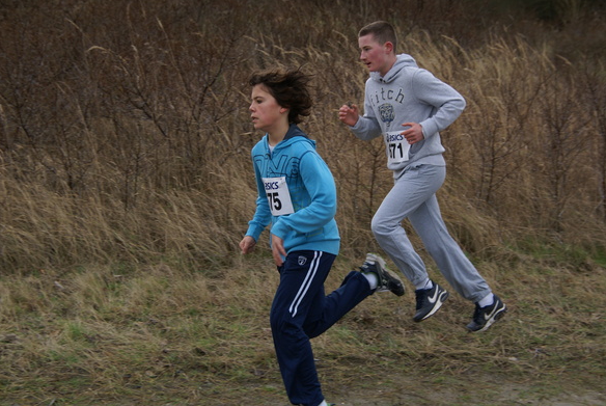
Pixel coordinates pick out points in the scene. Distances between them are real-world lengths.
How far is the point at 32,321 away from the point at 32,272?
1.79 meters

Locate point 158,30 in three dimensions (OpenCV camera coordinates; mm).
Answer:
(-1737, -2068, 18297)

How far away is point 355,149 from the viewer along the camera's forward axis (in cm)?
1387

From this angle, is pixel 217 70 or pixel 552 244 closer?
pixel 552 244

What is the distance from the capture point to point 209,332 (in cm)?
938

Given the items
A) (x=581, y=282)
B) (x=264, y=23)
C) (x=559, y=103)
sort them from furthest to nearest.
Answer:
(x=264, y=23)
(x=559, y=103)
(x=581, y=282)

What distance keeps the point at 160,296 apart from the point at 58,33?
26.4ft

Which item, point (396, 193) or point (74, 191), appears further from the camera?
point (74, 191)

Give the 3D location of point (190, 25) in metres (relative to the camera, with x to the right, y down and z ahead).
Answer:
(-1.45, -2.28, 19.62)

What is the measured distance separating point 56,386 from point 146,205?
16.4 ft

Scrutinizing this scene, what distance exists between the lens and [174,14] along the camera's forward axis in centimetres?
2089

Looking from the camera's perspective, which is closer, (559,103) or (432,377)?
(432,377)

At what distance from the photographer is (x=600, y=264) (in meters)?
11.9

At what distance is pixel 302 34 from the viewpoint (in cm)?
2088

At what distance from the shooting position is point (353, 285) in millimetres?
8058

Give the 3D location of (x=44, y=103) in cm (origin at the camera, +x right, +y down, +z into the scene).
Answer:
(-252, -97, 1484)

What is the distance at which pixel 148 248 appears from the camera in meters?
12.2

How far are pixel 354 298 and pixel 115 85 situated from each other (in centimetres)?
723

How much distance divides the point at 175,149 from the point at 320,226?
24.5ft

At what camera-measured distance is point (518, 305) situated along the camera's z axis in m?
10.3

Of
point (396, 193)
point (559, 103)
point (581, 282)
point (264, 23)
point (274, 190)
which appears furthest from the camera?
point (264, 23)

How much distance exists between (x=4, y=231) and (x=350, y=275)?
15.0 ft

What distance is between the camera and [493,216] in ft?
42.8
